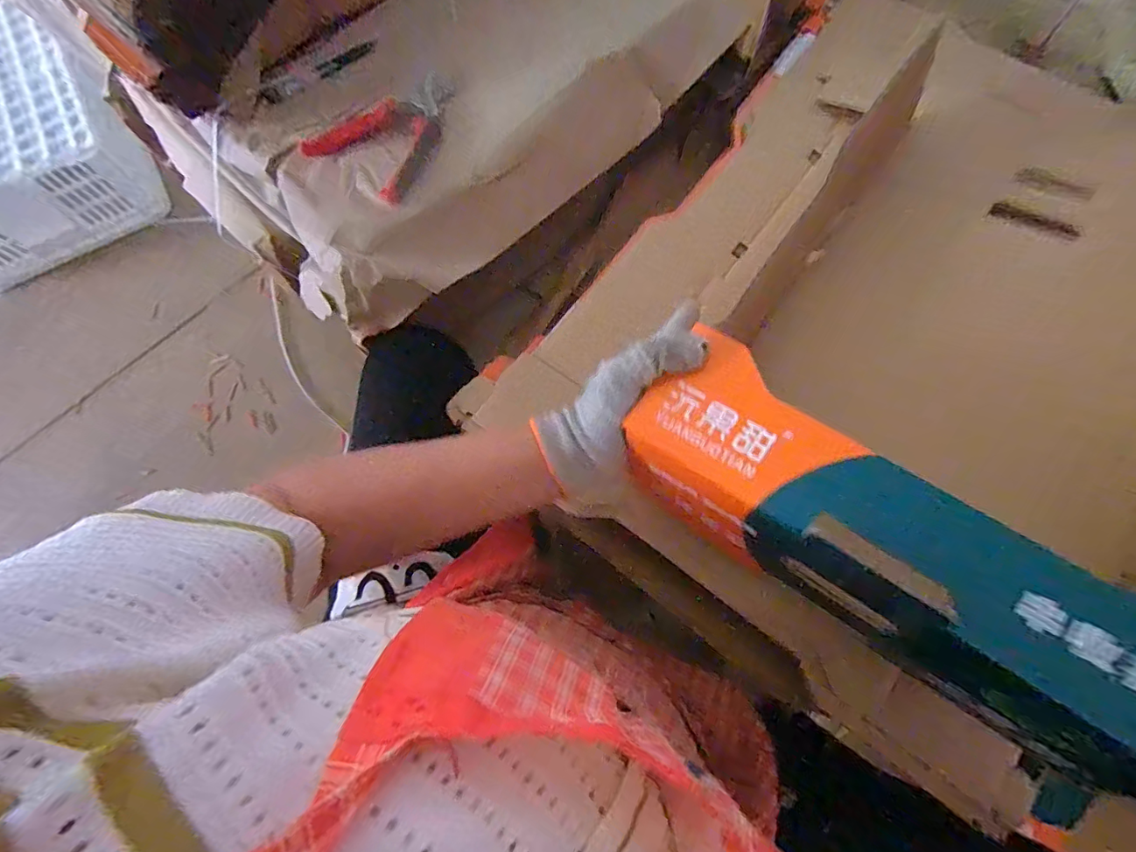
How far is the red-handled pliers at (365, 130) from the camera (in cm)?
48.9
